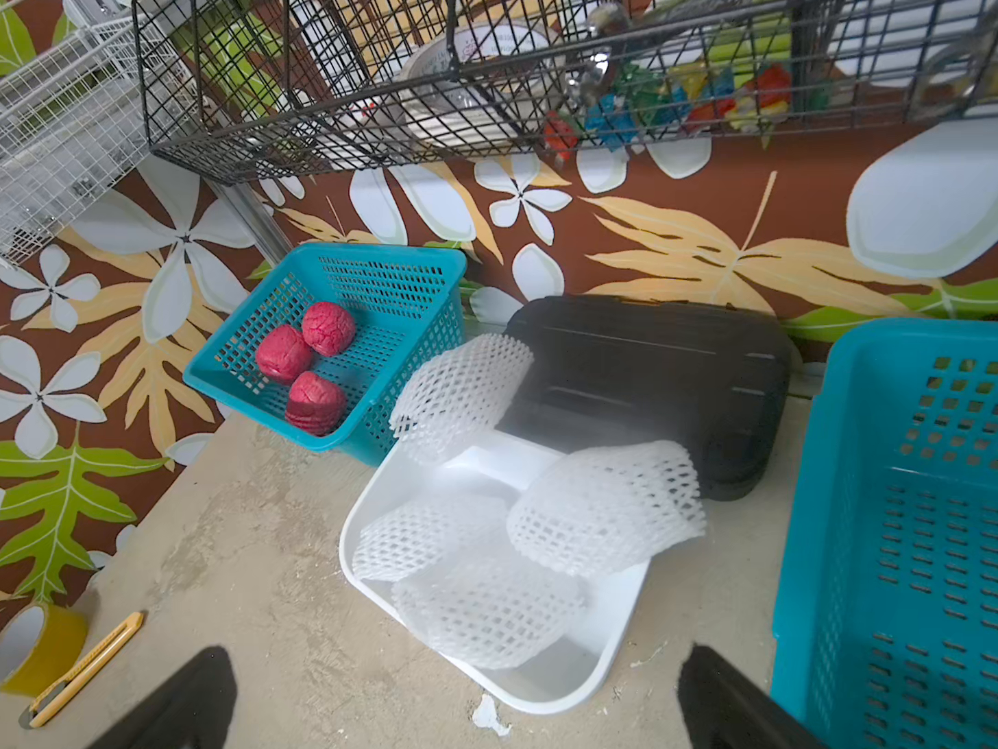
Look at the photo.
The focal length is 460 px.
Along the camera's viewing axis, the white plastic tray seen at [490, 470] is 45.1 centimeters out.
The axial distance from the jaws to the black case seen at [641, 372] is 29.1 centimeters.
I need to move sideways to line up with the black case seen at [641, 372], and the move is 15.1 centimeters to the right.
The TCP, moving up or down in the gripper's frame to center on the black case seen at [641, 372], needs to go 5.6 centimeters down.
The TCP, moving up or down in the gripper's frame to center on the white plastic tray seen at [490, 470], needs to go 16.2 centimeters down.
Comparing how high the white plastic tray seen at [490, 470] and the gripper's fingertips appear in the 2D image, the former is higher.
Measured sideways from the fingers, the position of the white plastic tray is 3.3 centimeters to the right.
